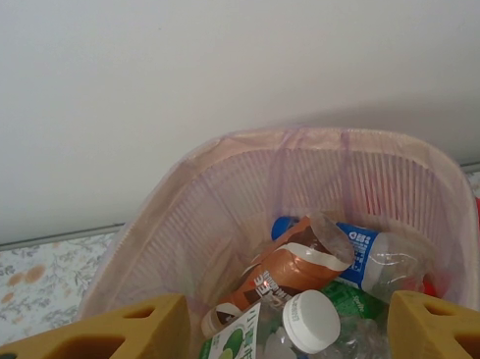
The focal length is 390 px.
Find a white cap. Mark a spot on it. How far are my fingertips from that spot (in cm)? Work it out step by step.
Where the fingertips would meet: at (289, 311), depth ≈ 9.4 cm
White cap: at (310, 316), depth ≈ 26.9 cm
Ahead = object depth − fingertip depth = 26.9 − 9.4 = 17.5 cm
Right of the fingertips ≈ 1.6 cm
Down from the fingertips ≈ 6.7 cm
Total distance = √(ahead² + right² + down²) = √(17.5² + 1.6² + 6.7²) = 18.8 cm
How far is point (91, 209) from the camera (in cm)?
79.2
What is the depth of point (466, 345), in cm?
7.1
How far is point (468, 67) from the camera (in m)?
0.562
